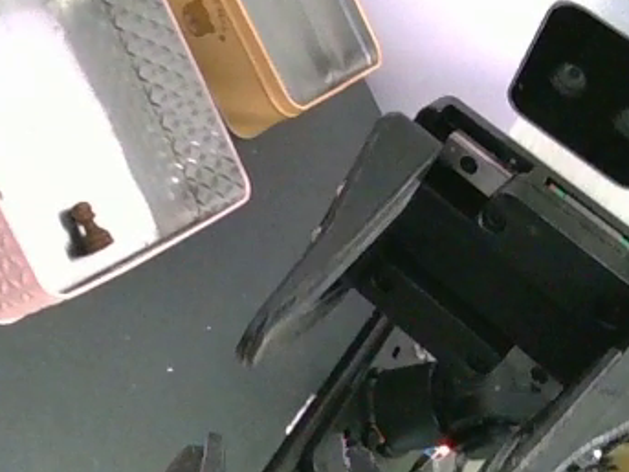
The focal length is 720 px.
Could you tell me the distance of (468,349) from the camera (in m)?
0.229

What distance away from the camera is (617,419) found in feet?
0.554

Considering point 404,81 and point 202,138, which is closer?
point 202,138

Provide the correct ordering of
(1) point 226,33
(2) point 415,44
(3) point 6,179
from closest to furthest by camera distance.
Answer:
(3) point 6,179 → (1) point 226,33 → (2) point 415,44

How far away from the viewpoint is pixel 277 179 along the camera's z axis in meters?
0.556

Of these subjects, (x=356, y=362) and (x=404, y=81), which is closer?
(x=356, y=362)

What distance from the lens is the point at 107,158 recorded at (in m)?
0.417

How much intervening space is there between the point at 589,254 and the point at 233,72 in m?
0.353

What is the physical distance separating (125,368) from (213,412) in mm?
70

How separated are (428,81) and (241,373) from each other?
421 millimetres

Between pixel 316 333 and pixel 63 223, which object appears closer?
pixel 63 223

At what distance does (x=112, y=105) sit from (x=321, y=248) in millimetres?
292

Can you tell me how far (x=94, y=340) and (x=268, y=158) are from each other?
227 millimetres

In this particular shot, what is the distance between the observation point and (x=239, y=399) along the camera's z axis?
0.454 meters

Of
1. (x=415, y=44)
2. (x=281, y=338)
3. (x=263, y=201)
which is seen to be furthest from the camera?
(x=415, y=44)

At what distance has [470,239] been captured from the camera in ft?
0.717

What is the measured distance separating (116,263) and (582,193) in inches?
10.59

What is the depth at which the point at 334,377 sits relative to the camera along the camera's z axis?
0.537 m

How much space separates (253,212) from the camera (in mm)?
521

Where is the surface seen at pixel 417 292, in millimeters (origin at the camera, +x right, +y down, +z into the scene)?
(32, 18, 232)

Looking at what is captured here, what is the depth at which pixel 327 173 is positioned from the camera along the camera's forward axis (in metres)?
0.620

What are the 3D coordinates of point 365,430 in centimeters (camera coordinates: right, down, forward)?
(3.7, 14.2, 53.1)

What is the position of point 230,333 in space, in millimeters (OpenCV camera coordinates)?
(-55, 63, 465)
